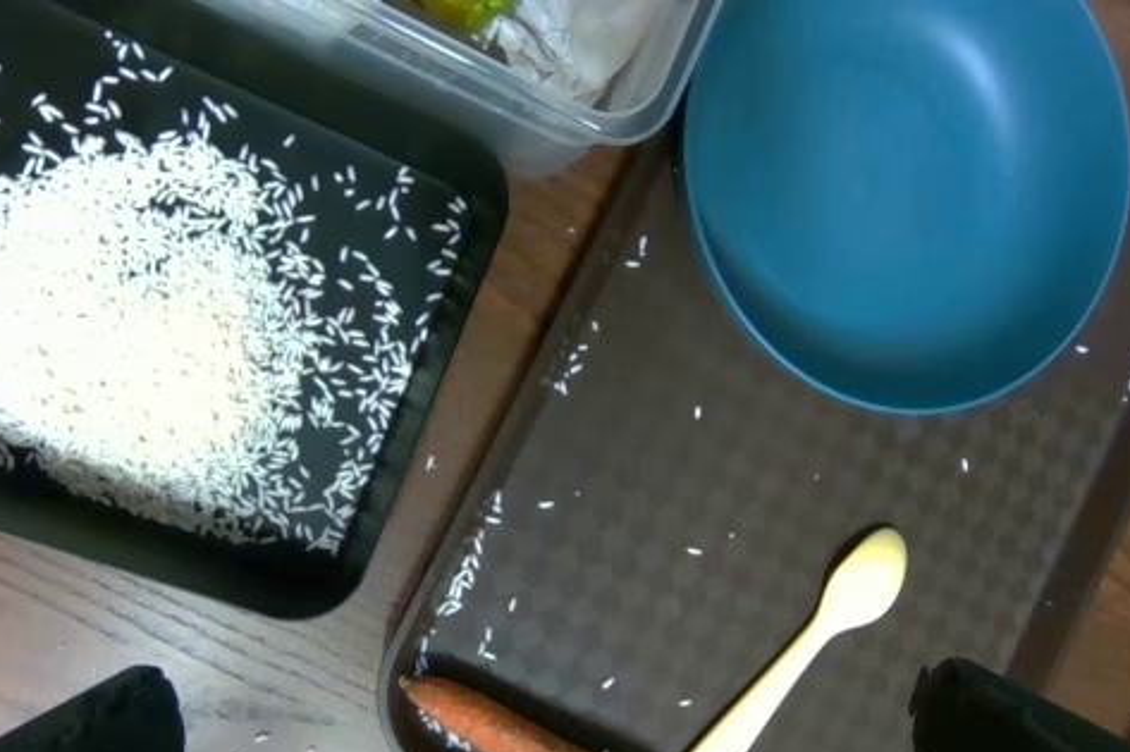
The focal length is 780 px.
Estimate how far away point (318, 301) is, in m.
0.31
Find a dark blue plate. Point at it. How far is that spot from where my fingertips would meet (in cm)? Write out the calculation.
Where the fingertips would meet: at (532, 705), depth ≈ 9.5 cm
Dark blue plate: at (909, 170), depth ≈ 35.6 cm
Forward = object depth - fingertip depth = 35.6 - 9.5 = 26.1 cm
Right of the fingertips ≈ 17.1 cm
Down from the fingertips ≈ -15.4 cm
Distance = √(forward² + right² + down²) = √(26.1² + 17.1² + (-15.4)²) = 34.8 cm
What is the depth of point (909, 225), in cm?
35.7
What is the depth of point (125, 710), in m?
0.08
